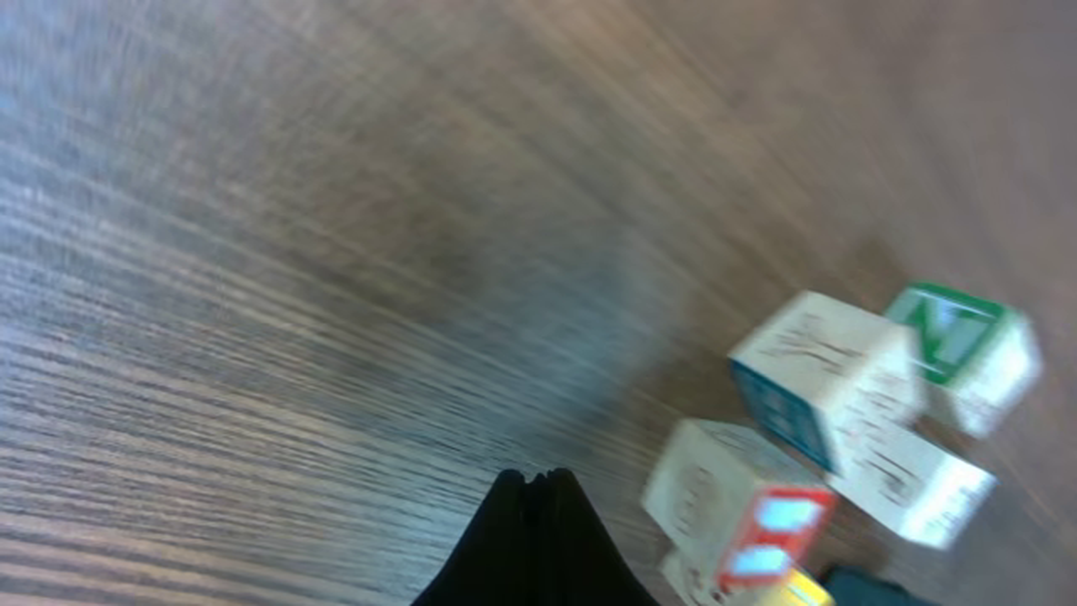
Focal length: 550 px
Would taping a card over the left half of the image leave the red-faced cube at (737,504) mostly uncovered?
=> yes
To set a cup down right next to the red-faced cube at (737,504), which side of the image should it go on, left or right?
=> right
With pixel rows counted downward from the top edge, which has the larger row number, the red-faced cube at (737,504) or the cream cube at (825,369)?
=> the red-faced cube
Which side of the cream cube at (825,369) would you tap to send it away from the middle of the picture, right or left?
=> left
